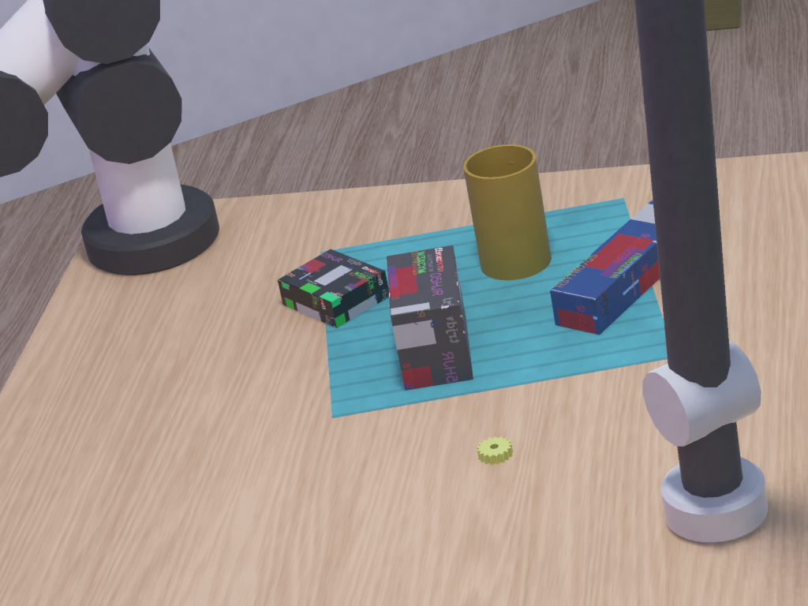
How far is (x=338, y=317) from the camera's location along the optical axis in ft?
7.40

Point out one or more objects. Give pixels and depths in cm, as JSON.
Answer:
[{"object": "box", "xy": [334, 288], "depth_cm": 226.6}, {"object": "mug", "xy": [507, 211], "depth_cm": 224.6}]

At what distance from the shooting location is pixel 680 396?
179.7 centimetres

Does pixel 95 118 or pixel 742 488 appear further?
pixel 95 118

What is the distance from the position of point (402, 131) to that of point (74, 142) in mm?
652

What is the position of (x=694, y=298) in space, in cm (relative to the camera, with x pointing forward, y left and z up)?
(176.0, -22.0, 0.3)

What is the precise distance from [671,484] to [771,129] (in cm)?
254.8

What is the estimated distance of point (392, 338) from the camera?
222.5 cm

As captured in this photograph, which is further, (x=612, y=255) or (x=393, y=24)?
(x=393, y=24)

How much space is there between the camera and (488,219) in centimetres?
225.6

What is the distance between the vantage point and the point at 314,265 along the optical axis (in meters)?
2.31

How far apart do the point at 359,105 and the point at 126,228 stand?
234.2cm

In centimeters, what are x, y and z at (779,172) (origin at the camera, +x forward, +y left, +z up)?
(238.6, -38.5, 13.4)

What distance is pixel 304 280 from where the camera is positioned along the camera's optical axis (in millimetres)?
2290

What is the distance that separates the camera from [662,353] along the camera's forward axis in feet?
6.96

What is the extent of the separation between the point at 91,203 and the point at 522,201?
2.42 metres

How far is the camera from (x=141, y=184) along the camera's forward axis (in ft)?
7.88

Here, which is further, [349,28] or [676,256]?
[349,28]
